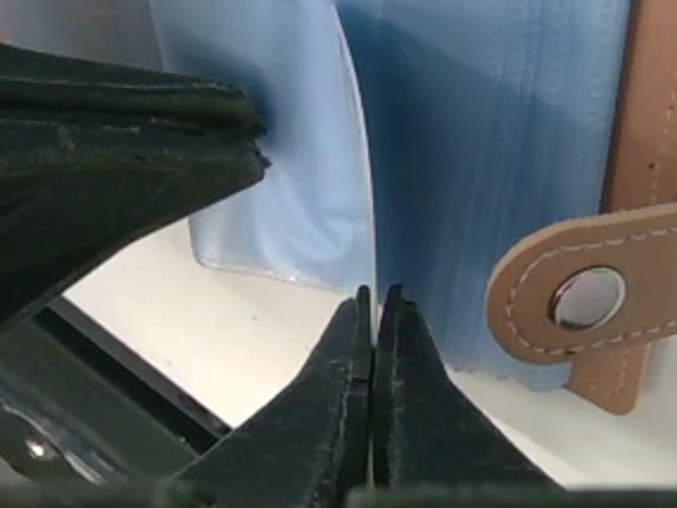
The range offset of the surface at (162, 62) beyond the surface at (488, 229) is 1.0 inches.
The range offset of the surface at (262, 110) beyond the surface at (371, 316) is 1.1 inches.
The 3D distance between the surface at (162, 62) and the sleeves at (350, 134) comes to 1.6 inches.
The estimated depth of the sleeves at (350, 134) from the camera is 6.1 inches.
From the lens, the surface at (46, 65) is about 5.8 inches away.
Seen from the camera, the surface at (269, 103) lies at a depth of 6.4 inches.
Seen from the camera, the surface at (1, 195) lies at a depth of 5.8 inches.
The surface at (269, 103) and the surface at (1, 195) are 1.8 inches apart.
